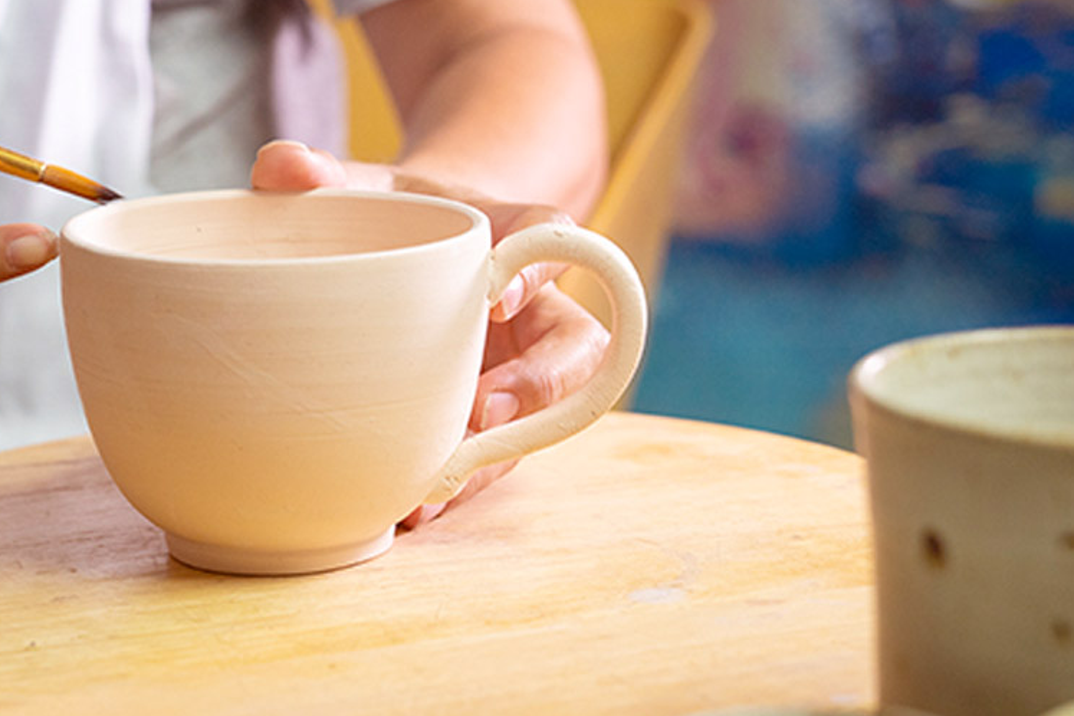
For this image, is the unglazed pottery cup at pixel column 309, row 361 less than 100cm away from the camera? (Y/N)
Y
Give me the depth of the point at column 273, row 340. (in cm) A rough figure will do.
56cm
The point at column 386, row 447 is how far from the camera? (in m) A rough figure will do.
0.58m
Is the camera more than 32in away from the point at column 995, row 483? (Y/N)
N
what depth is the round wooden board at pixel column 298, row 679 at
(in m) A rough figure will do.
0.54m
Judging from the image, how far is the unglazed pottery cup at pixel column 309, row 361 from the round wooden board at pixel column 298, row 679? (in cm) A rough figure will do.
7cm
